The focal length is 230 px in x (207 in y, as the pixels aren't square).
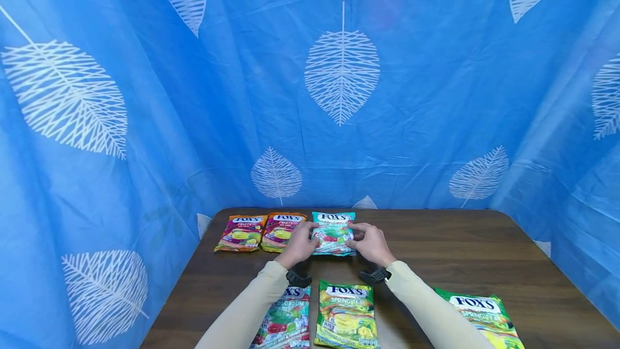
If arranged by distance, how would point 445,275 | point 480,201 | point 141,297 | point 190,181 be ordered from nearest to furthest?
point 141,297, point 445,275, point 190,181, point 480,201

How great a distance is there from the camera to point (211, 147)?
2.183 feet

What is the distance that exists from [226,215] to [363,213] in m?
0.483

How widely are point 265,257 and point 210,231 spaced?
0.223m

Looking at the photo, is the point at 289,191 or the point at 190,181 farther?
the point at 289,191

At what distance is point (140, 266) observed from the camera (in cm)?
49.1

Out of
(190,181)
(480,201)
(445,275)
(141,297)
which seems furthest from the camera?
(480,201)

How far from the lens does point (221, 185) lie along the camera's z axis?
0.759 meters

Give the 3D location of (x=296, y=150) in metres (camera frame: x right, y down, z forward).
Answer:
(-0.033, -0.077, 0.661)

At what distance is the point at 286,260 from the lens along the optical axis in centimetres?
51.0

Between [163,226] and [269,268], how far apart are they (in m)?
0.297

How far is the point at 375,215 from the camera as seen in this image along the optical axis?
0.786m

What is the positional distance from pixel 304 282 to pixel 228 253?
279 millimetres

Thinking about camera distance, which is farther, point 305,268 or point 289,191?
point 289,191

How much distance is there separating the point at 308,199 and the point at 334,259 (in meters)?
0.243

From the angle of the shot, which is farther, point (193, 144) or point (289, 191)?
point (289, 191)

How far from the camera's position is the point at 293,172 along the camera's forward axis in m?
0.714

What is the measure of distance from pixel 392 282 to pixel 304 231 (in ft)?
0.765

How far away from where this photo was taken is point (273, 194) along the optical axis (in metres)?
0.773

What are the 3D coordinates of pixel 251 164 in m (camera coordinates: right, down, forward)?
(-0.174, -0.034, 0.696)

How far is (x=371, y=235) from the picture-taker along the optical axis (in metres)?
0.557

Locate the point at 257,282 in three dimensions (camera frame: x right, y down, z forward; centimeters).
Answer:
(-9.9, 23.7, 44.9)

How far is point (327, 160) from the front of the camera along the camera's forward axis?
0.678 meters
